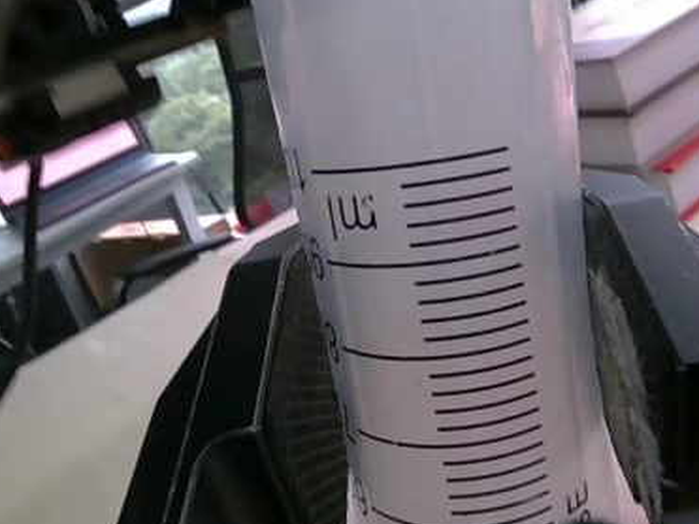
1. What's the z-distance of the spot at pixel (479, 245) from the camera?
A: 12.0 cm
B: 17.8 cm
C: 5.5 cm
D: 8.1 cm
D
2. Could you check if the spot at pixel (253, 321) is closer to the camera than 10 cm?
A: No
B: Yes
B
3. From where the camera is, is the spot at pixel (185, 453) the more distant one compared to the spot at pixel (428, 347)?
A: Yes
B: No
B
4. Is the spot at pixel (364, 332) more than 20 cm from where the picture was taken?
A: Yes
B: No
B
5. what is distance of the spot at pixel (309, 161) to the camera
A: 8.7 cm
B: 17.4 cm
A
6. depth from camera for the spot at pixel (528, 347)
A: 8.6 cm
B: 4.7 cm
A
